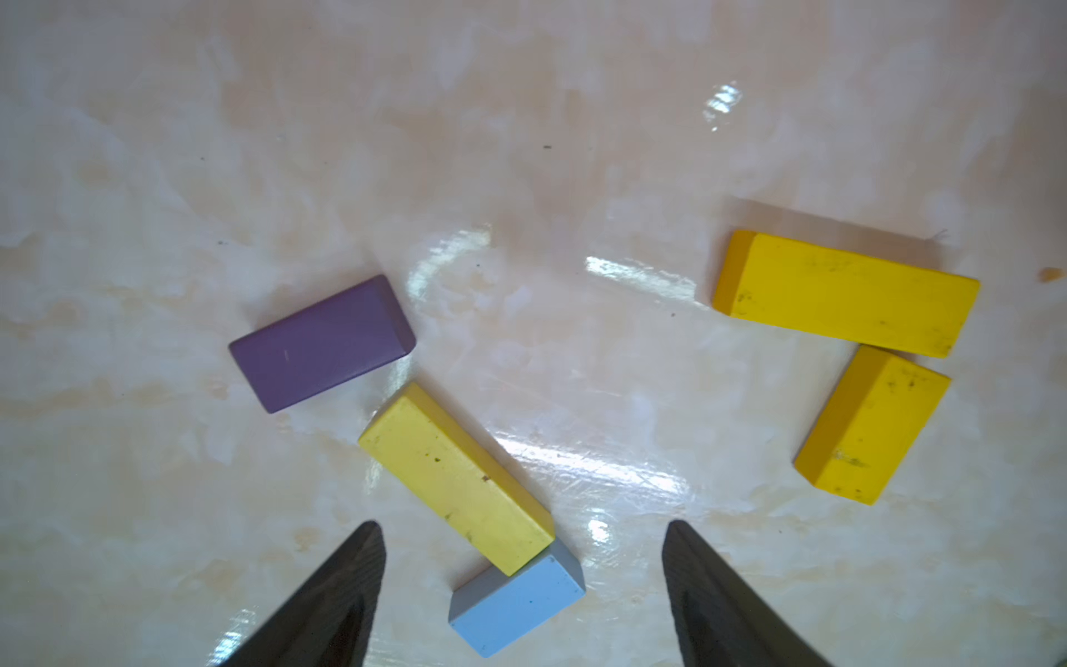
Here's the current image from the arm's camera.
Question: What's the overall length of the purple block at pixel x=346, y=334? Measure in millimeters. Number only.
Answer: 62

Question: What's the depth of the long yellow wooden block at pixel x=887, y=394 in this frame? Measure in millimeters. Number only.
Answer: 147

